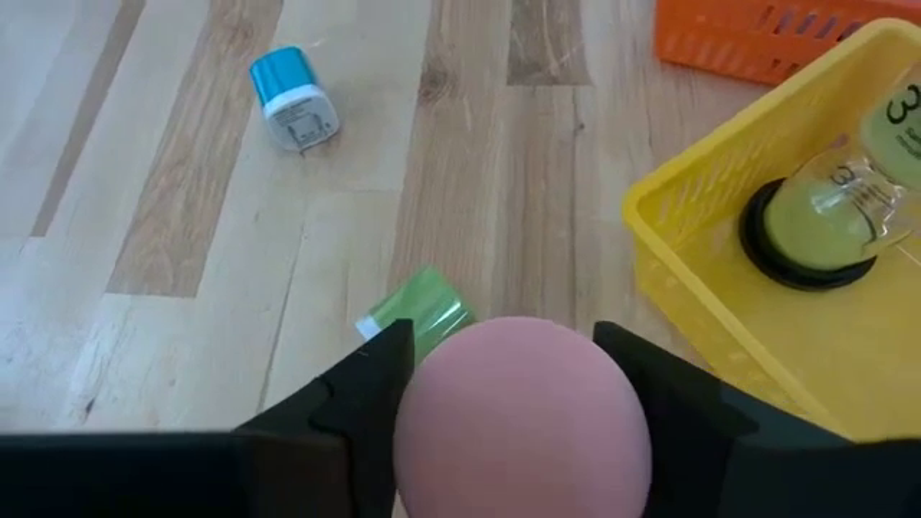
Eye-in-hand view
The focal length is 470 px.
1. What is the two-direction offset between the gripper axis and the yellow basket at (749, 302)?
right: 98 millimetres, then down: 20 millimetres
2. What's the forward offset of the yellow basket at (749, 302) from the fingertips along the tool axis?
64 millimetres
